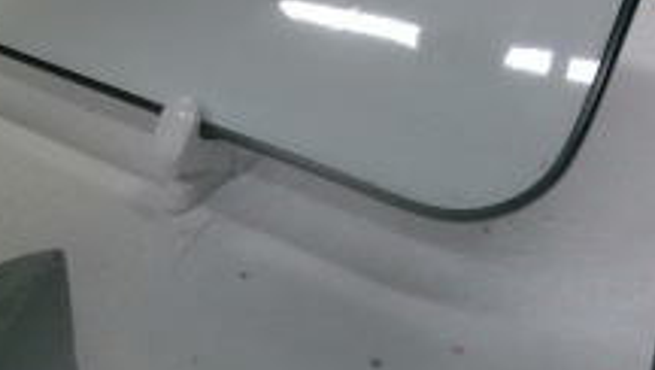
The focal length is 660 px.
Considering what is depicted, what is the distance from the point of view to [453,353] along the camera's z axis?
0.17 meters

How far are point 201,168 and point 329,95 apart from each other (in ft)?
0.16

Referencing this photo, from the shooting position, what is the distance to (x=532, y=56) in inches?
6.56

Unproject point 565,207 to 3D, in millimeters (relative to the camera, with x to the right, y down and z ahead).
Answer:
(77, 8, 216)

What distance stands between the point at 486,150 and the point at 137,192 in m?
0.11

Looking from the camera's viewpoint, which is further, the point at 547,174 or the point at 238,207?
the point at 238,207

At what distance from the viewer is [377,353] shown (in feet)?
0.55

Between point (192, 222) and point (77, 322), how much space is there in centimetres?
4.8

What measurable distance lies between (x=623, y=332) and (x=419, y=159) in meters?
0.07

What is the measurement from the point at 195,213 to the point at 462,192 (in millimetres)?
86

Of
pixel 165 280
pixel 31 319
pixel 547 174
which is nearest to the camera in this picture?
pixel 31 319

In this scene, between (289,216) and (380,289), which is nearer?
(380,289)

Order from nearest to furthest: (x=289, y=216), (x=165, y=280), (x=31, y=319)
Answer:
(x=31, y=319) → (x=165, y=280) → (x=289, y=216)

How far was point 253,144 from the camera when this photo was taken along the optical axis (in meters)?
0.19

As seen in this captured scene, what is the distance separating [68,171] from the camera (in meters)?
0.22

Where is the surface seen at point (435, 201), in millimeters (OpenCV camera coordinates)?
(27, 5, 170)

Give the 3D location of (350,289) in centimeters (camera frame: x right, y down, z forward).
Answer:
(0.6, 3.0, 18.4)

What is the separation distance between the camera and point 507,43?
169 millimetres

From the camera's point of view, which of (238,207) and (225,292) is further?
(238,207)

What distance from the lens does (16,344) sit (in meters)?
0.07

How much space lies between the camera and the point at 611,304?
18.4 cm

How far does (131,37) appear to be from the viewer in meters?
0.21

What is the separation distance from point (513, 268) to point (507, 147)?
45 mm
